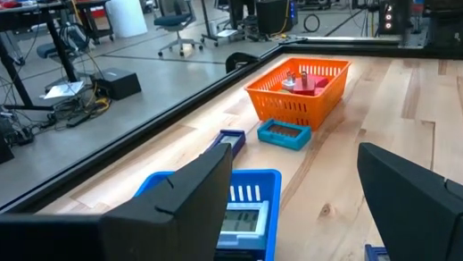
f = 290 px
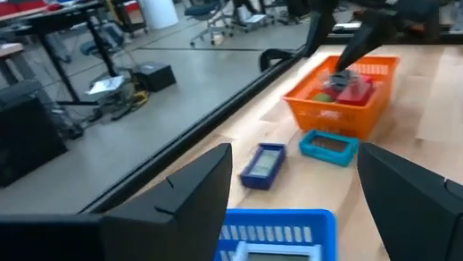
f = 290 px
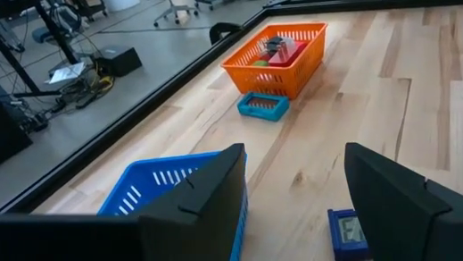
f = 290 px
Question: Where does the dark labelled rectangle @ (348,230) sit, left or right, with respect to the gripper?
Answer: right

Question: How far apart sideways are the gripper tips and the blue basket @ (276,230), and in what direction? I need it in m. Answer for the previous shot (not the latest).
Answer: left by 0.005 m

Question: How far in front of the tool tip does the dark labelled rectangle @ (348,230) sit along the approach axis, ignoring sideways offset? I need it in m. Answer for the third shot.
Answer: 0.073 m

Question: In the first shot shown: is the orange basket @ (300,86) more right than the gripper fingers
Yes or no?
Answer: yes

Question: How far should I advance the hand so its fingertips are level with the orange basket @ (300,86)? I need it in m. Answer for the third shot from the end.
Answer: 0.316 m

